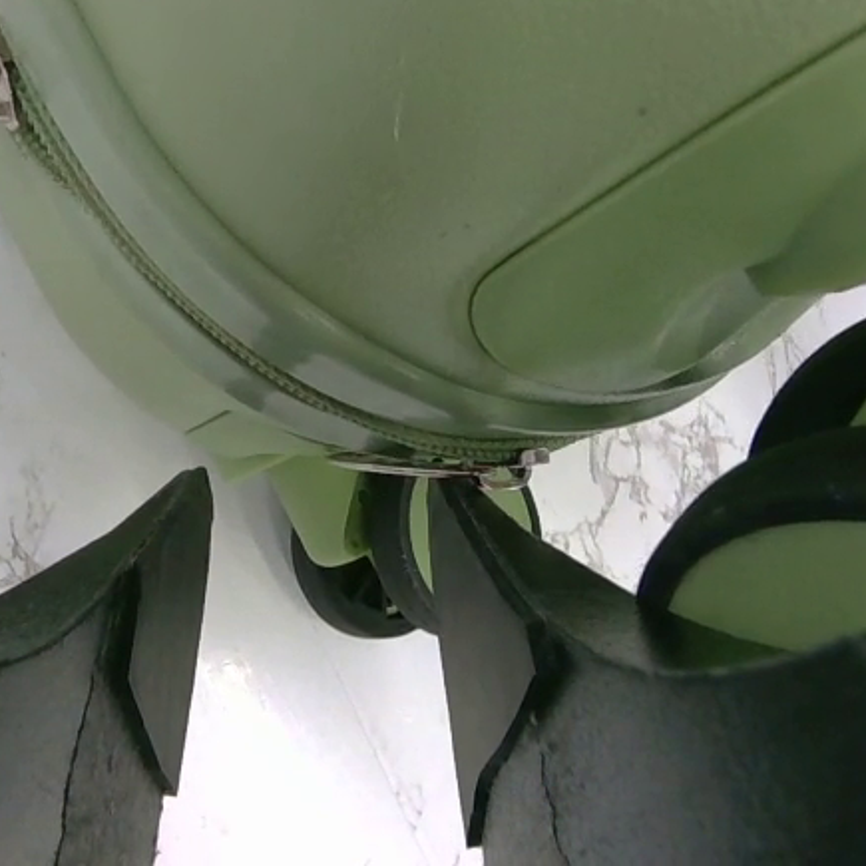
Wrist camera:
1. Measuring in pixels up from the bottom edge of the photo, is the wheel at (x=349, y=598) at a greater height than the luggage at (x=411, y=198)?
No
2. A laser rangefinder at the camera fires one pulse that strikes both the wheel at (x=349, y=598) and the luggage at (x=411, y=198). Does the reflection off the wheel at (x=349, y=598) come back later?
Yes
